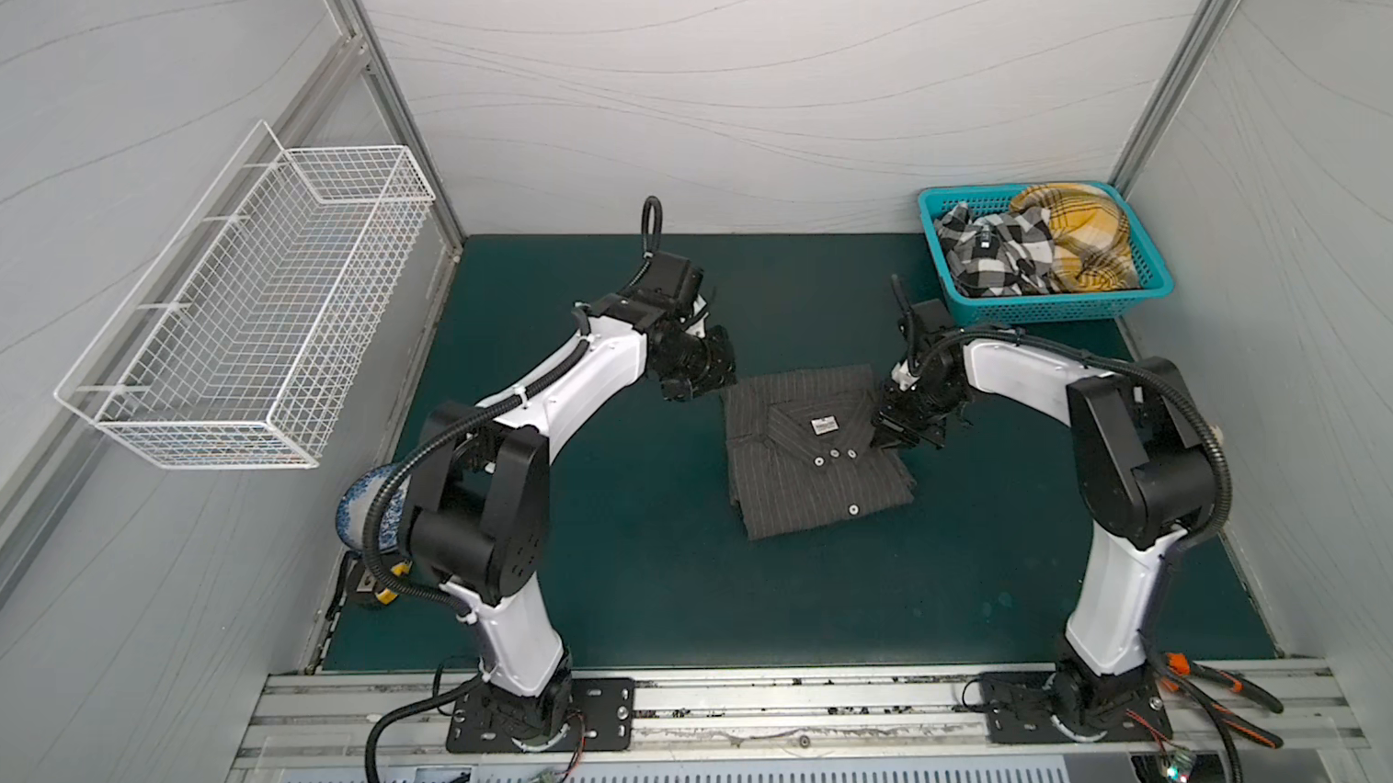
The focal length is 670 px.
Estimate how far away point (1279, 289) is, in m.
0.846
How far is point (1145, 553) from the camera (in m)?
0.550
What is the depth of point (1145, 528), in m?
0.522
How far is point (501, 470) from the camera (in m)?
0.476
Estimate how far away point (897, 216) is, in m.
1.267
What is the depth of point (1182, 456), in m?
0.540
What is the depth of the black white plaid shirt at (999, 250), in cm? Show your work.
Edge pixels: (944, 250), (1054, 250)
Physical span ≈ 18.4 cm
Span in pixels = 1054 - 944 = 110 px
Distance = focal length × physical span / span in pixels = 670 × 18.4 / 110 = 112.1 cm
